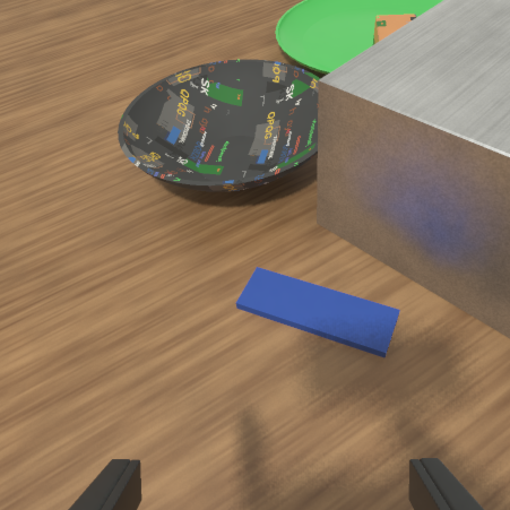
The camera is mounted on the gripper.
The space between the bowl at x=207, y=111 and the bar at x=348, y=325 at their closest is 4.9cm.
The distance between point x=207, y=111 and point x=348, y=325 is 22.1cm.
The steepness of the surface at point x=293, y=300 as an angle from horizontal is 0°.
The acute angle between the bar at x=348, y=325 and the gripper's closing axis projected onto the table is 24°.
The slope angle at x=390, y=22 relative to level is 0°.
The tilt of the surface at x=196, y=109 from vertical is 51°.
